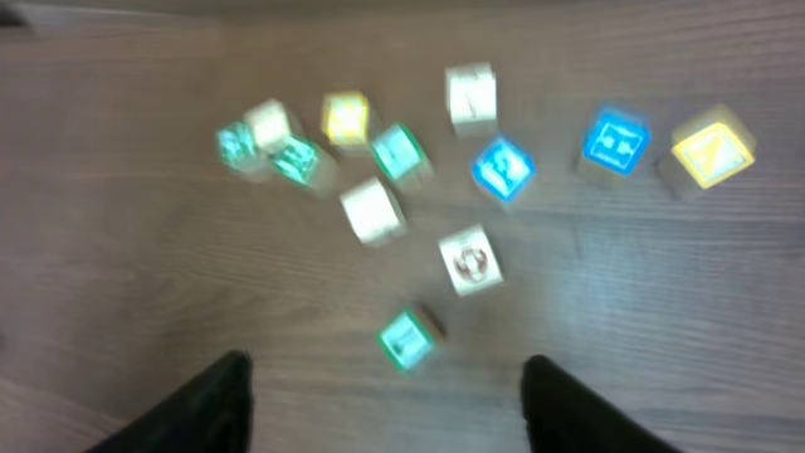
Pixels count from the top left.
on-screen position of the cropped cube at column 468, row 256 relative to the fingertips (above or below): above
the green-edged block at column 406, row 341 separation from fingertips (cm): 16.4
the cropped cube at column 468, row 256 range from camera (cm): 25.2
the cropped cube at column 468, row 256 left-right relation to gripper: right
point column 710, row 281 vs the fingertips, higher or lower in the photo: higher
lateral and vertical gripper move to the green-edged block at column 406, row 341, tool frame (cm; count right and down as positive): 0.4, 10.1
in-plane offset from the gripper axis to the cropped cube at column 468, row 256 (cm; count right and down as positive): 4.2, 5.1
